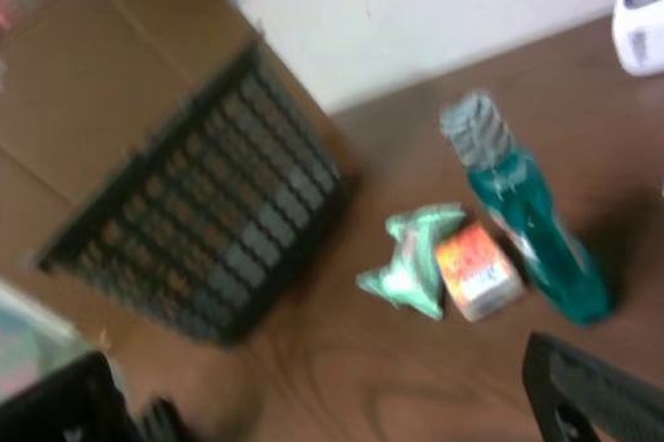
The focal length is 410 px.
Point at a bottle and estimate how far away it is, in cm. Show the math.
Location: (505, 177)
Opposite edges: (501, 226), (551, 197)
Size in pixels = sqrt((551 - 501)**2 + (226 - 197)**2) = 58 px
Real size ~ 3.3 cm
Distance = focal length * real size / size in pixels = 410 * 3.3 / 58 = 23.3 cm
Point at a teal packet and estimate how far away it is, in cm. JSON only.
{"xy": [407, 282], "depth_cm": 38.1}
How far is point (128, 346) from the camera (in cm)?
91.3
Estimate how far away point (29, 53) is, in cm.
79.9
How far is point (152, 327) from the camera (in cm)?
88.5
